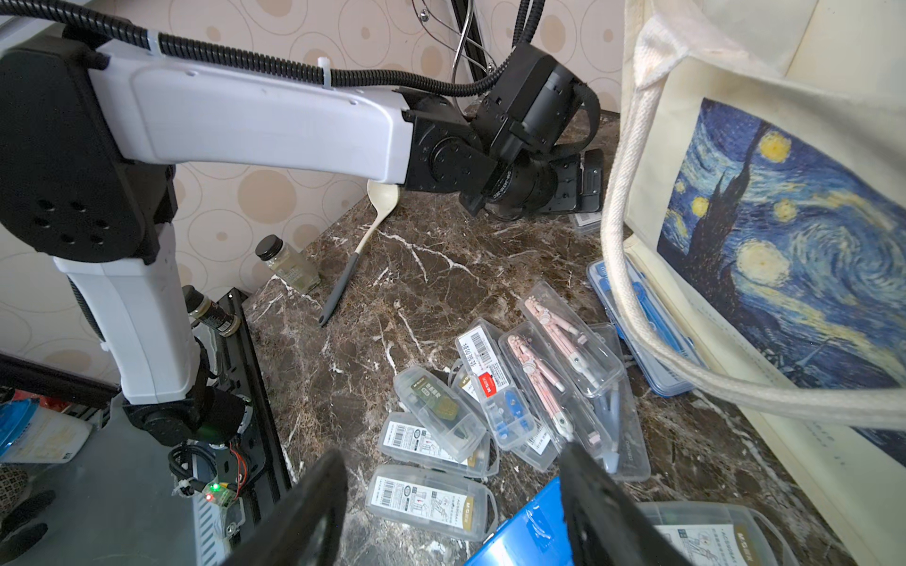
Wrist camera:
- Determine where the red label lies with respect to the gripper's fingertips, reporting x, y, z in cm with camera axes x right, y up, z backward.
= (3.9, -5.1, -23.4)
